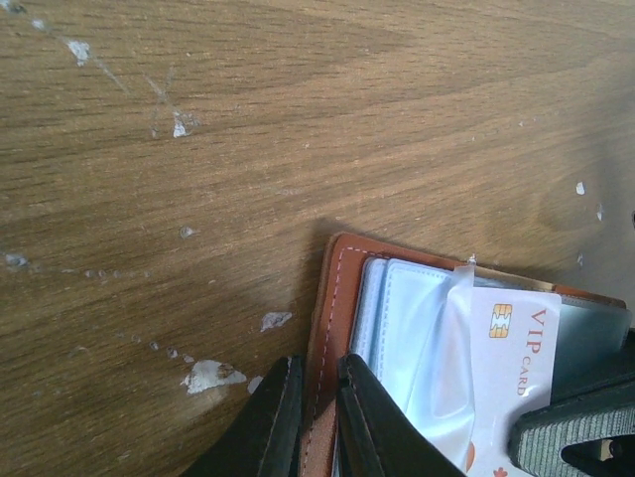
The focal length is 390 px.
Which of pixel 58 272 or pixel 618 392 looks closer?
pixel 58 272

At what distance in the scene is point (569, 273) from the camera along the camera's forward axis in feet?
0.555

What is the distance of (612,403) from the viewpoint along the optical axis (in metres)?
0.128

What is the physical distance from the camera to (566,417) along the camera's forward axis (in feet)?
0.420

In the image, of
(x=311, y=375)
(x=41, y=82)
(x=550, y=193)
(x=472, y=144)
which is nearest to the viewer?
(x=41, y=82)

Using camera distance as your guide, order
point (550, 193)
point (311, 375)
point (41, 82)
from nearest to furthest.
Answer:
point (41, 82), point (311, 375), point (550, 193)

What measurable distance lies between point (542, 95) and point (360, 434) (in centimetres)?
15.0

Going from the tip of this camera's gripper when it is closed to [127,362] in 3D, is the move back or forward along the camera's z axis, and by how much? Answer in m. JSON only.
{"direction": "back", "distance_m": 0.017}

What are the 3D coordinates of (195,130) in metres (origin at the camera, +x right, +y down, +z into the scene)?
(-0.026, -0.024, 0.083)

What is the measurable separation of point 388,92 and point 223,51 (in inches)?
1.90

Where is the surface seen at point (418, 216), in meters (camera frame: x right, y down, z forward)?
(0.031, -0.008, 0.119)

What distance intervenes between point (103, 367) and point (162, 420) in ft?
0.057

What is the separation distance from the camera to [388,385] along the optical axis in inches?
4.06

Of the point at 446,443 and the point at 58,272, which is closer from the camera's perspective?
the point at 58,272

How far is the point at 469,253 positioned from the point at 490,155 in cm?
3.6

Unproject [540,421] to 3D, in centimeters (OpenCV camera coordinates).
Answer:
(7.5, 6.0, 12.9)

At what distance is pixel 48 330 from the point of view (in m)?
0.071

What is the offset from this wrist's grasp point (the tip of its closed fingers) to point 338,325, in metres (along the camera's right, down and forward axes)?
(0.005, -0.014, 0.002)

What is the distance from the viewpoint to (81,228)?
0.239 feet

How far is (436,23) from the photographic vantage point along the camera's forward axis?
0.392ft

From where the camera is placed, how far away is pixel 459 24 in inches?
4.92

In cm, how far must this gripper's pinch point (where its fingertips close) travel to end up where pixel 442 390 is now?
4.1

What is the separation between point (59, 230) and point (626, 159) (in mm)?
241

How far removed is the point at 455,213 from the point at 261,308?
0.240 feet

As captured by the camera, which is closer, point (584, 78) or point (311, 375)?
point (311, 375)

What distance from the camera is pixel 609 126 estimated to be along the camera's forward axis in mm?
183

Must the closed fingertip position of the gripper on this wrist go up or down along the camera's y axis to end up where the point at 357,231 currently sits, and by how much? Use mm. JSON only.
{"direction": "up", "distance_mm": 37}
